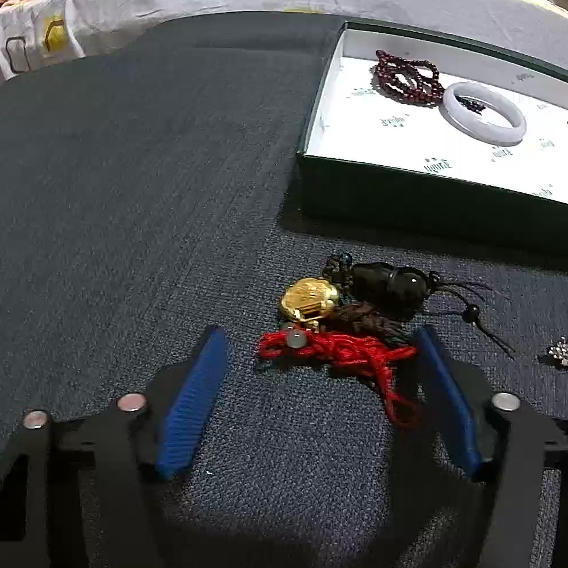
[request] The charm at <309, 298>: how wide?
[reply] Probably around 20 mm.
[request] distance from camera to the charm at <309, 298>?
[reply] Estimated at 126 mm.
